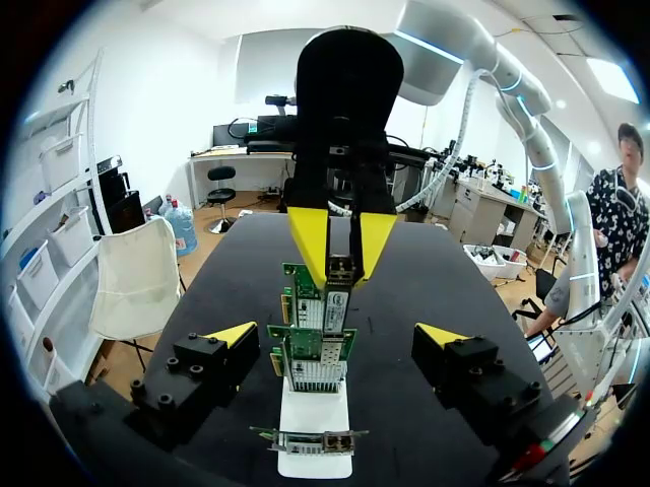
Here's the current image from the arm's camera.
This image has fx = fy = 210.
Question: depth from camera for the point at [368, 385]
Answer: 24.1 centimetres

Question: Guess how far the white stand at [314, 411] is from the lens.
Answer: 19.9 centimetres

Question: Compute the depth of the point at [413, 116] in camera coordinates.
Answer: 240.3 centimetres

Question: Camera distance of the point at [213, 323]?
Answer: 29.5 centimetres

